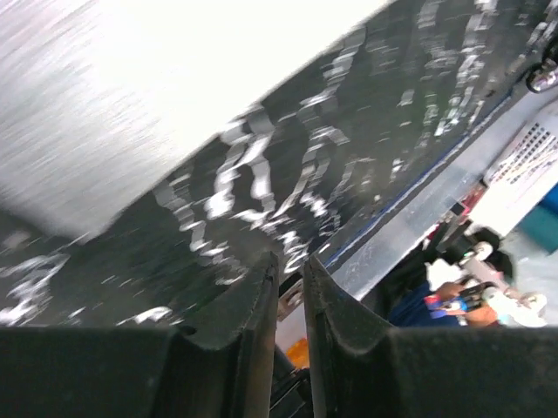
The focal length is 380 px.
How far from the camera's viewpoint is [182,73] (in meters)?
0.128

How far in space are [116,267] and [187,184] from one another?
0.053 meters

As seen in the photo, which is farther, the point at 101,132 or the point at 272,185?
the point at 272,185

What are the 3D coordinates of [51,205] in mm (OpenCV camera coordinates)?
(-77, -1, 131)

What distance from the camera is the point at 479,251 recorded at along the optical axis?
44.96 inches

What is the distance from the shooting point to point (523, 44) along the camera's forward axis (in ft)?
1.225

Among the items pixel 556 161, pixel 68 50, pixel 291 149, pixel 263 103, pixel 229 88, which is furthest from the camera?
pixel 556 161

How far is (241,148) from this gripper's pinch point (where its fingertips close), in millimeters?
61

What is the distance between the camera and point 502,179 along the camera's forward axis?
0.832m

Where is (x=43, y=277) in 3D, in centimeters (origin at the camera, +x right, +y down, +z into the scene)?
(-9.3, 2.7, 15.2)

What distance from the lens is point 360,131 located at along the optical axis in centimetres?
25.5

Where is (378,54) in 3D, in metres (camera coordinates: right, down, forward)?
(0.055, -0.085, 0.204)

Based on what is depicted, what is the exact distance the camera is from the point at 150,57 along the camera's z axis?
11.6 centimetres

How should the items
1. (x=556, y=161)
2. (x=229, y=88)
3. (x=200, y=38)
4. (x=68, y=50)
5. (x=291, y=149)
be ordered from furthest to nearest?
(x=556, y=161) > (x=291, y=149) > (x=229, y=88) > (x=200, y=38) > (x=68, y=50)

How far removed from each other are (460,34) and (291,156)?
0.156 meters

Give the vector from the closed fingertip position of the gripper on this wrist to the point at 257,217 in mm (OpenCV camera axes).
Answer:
(-17, -14, 91)

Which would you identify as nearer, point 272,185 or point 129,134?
point 129,134

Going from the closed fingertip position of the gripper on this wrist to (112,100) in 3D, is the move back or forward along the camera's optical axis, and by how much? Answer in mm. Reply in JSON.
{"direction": "back", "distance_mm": 30}

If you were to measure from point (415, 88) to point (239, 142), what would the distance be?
6.28 inches

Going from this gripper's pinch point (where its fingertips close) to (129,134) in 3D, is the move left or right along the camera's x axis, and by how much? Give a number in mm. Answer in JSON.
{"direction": "left", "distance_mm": 55}

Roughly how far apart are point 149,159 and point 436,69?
22.1cm

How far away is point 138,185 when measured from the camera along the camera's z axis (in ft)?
0.497

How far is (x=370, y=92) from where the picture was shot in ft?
0.745

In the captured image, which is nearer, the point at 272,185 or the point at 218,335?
the point at 218,335

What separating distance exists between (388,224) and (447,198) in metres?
0.306

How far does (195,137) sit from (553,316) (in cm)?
296.3

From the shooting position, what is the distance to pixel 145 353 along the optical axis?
0.107ft
